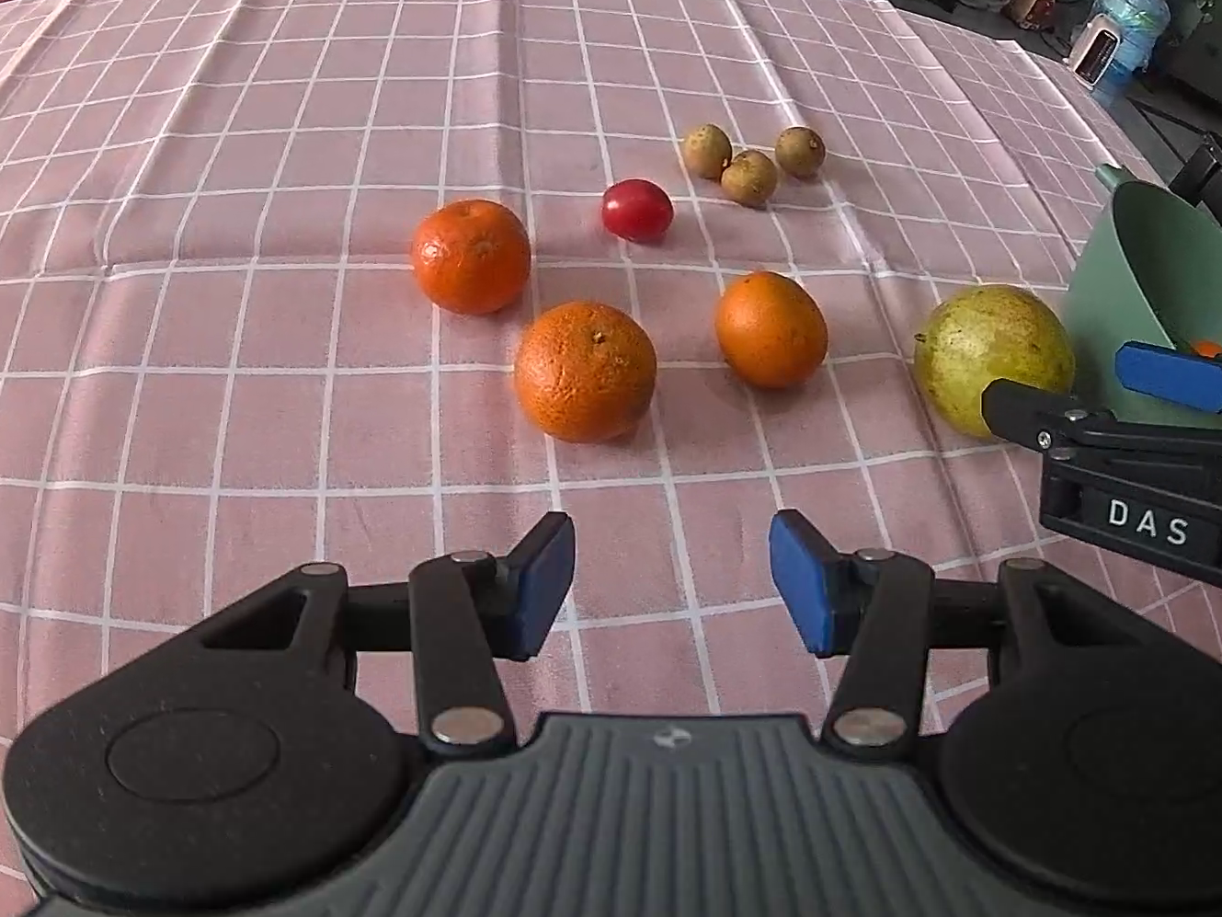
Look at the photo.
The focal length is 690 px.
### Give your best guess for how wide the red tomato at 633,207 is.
1.2in

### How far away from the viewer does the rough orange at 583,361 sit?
8.3in

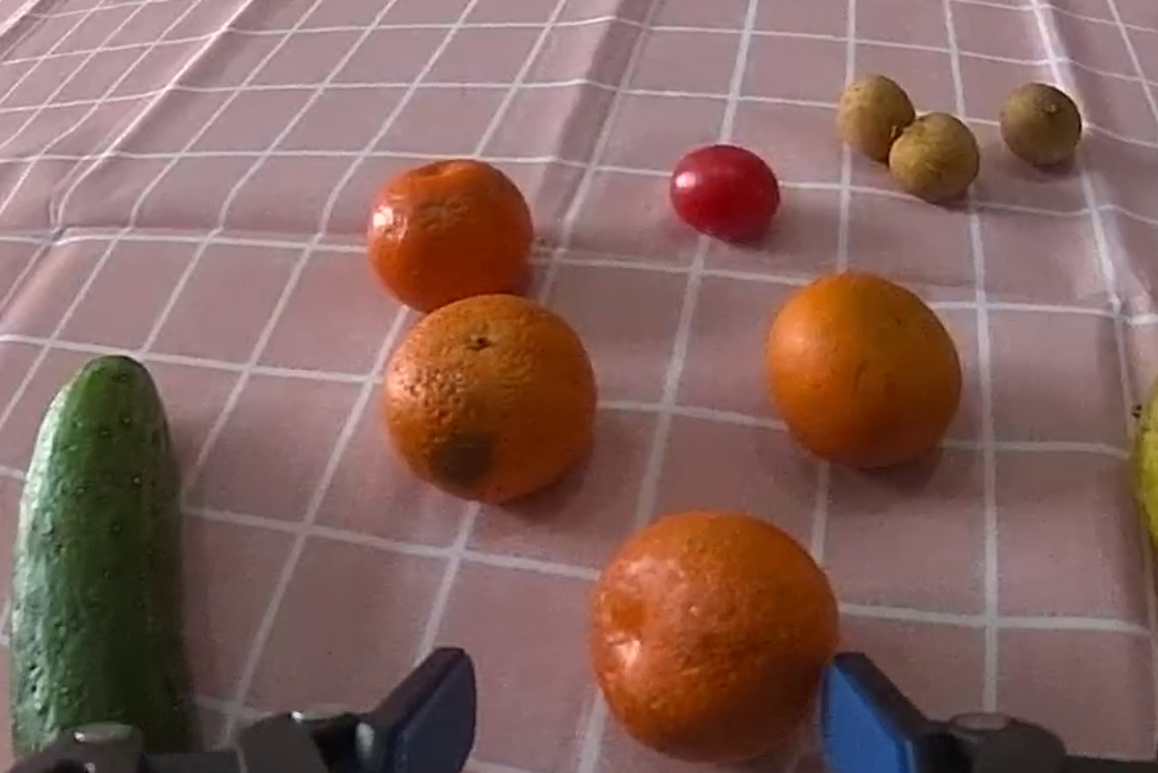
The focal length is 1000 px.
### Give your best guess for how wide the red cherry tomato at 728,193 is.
1.2in

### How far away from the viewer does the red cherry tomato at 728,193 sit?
10.5in

